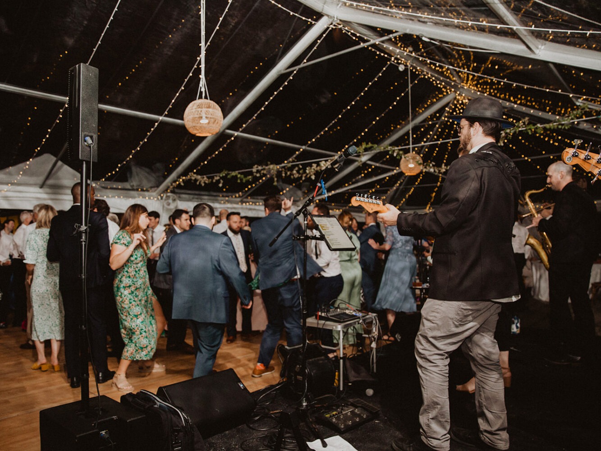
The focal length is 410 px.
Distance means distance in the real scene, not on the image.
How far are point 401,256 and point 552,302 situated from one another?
152 cm

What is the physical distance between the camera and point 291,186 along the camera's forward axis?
986 centimetres

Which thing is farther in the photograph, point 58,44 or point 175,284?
point 58,44

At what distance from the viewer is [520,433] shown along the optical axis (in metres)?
2.58

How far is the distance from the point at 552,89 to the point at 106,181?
7.30m

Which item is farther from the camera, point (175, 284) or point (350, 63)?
point (350, 63)

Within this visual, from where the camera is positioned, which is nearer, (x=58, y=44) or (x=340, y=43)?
(x=58, y=44)

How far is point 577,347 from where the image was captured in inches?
161

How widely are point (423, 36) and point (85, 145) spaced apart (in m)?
4.20

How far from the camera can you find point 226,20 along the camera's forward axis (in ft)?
17.2

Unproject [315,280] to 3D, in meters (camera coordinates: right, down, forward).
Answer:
(0.16, 0.59, 4.43)

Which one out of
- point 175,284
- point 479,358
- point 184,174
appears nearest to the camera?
point 479,358

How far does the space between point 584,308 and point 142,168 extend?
6939 mm

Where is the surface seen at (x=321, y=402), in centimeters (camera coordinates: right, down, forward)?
(15, 133, 308)

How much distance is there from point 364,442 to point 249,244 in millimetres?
3451

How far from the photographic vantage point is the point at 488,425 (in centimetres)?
229

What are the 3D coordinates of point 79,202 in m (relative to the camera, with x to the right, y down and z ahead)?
(-1.91, -0.20, 3.48)

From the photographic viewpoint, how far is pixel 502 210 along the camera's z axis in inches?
85.6

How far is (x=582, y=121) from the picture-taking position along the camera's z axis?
21.1 ft

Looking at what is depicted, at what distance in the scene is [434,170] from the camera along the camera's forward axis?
9.58 m

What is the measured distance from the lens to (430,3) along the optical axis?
13.2 ft

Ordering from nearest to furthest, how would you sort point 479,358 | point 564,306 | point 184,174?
point 479,358
point 564,306
point 184,174

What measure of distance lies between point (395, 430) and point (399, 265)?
7.54 feet
